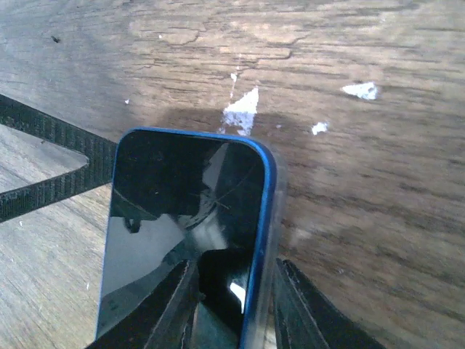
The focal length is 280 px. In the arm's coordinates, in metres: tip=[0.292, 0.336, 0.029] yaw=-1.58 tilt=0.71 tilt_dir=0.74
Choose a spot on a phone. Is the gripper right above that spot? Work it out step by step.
Phone: pixel (197, 196)
Spot straight below the gripper: (235, 276)
Gap right in the image ≈ -0.011 m
Gap up in the image ≈ 0.027 m
Image right, in the arm's axes = (cos(yaw), sin(yaw)) = (cos(-1.58), sin(-1.58)) = (-0.009, -1.000)
Image up, in the arm's axes = (-sin(yaw), cos(yaw)) = (1.000, -0.009)
Move = gap right · image right + gap up · image up = -0.011 · (-0.009, -1.000) + 0.027 · (1.000, -0.009) = (0.027, 0.011) m
New position = tip + move = (0.292, 0.336) + (0.027, 0.011) = (0.319, 0.347) m
Length of the move = √(0.027² + 0.011²) = 0.029 m
Lined up (within 0.02 m)? 0.029 ≥ 0.02, so no
